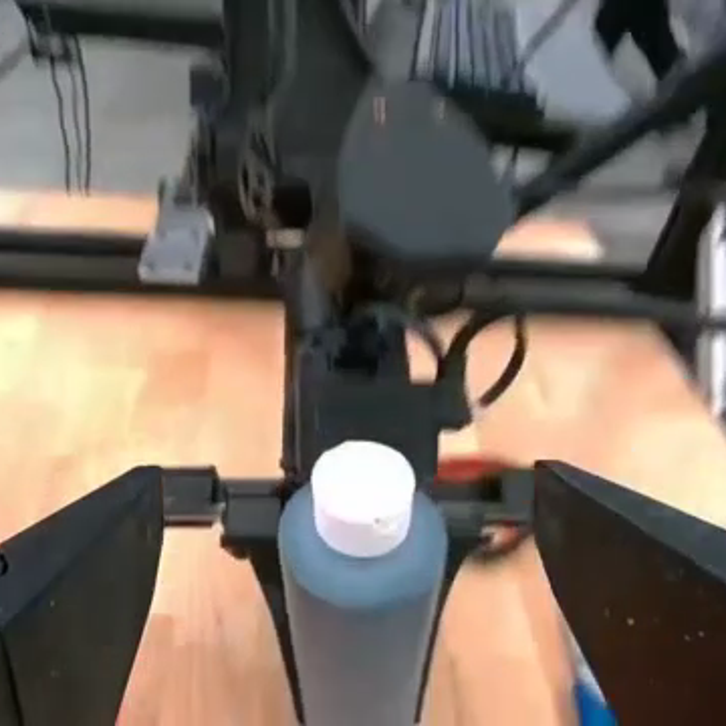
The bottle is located 7.8 centimeters from the end effector's fingertips.
